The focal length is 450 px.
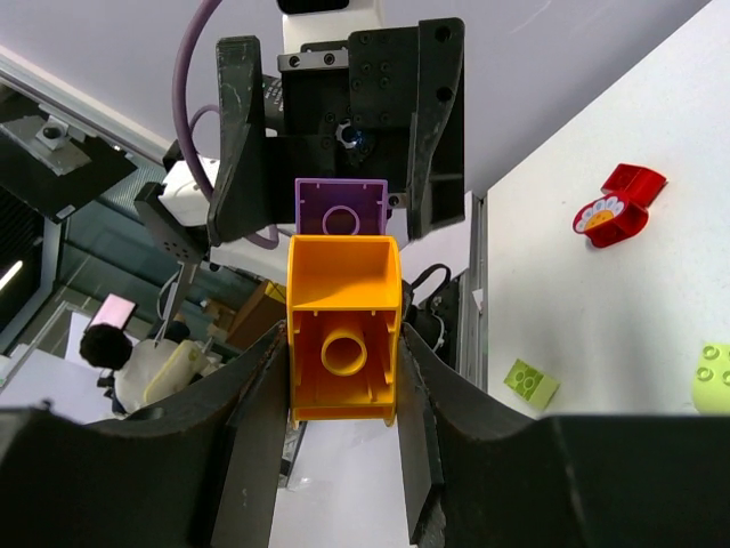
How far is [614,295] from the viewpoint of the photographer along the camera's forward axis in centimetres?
42.6

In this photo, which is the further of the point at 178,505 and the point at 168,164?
the point at 168,164

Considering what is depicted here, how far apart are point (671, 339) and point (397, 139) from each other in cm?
28.2

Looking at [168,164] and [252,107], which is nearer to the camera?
[252,107]

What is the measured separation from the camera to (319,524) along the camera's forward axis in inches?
27.14

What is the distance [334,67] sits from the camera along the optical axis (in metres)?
0.243

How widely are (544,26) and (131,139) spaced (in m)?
0.724

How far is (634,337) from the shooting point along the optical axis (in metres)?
0.386

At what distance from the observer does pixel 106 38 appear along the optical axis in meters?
0.719

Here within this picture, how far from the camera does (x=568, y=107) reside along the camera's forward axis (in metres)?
0.665

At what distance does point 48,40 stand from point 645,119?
916 millimetres

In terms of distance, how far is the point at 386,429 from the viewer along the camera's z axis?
659mm

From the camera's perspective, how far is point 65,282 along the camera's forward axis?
14.728 ft

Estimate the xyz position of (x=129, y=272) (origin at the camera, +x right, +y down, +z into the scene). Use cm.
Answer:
(-251.2, -8.9, 472.2)

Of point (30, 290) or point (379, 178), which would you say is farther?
point (30, 290)

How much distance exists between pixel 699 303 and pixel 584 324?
0.105 meters

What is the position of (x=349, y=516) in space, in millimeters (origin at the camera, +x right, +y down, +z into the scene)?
(-23, 335, 630)
